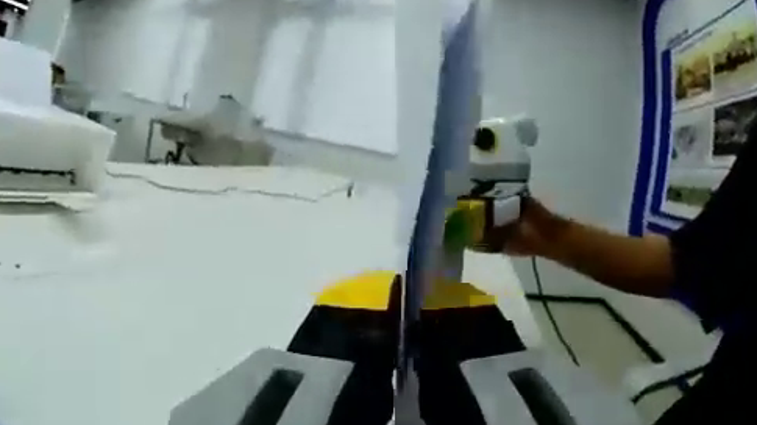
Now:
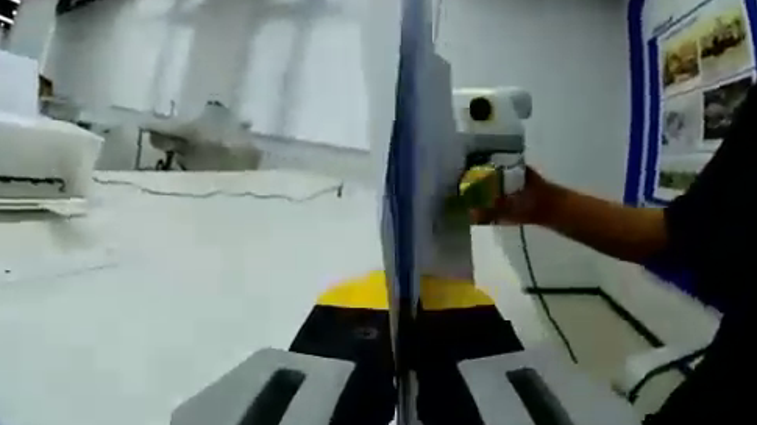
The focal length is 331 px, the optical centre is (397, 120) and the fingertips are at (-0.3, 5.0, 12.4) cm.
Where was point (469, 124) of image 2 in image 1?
[475, 154]
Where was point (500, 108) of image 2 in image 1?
[503, 138]
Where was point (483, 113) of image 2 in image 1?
[486, 143]
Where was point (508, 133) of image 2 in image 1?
[512, 162]
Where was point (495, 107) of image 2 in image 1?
[499, 136]
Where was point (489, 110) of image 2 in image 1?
[492, 140]
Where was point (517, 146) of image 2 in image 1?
[522, 174]
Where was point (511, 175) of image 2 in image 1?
[504, 206]
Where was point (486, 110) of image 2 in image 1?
[489, 140]
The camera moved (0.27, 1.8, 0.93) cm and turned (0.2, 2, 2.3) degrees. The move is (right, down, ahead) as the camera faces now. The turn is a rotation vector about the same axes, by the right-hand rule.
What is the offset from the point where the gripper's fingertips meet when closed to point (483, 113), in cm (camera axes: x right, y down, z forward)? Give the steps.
In image 1: (486, 143)
Lens distortion: too large to triangulate
Estimated depth: about 31.5 cm
Right of the camera: about 8.4 cm
Down from the camera: about -0.7 cm
Offset = (right, down, depth) - fingertips = (8.4, -0.7, 31.5) - (-0.3, 5.0, 12.4) = (8.7, -5.7, 19.1) cm
Between the fingers? no
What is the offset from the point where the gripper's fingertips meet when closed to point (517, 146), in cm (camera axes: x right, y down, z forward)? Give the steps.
In image 1: (522, 174)
Lens distortion: too large to triangulate
Estimated depth: about 31.2 cm
Right of the camera: about 11.9 cm
Down from the camera: about 2.5 cm
Offset = (right, down, depth) - fingertips = (11.9, 2.5, 31.2) - (-0.3, 5.0, 12.4) = (12.2, -2.5, 18.8) cm
Between the fingers? no
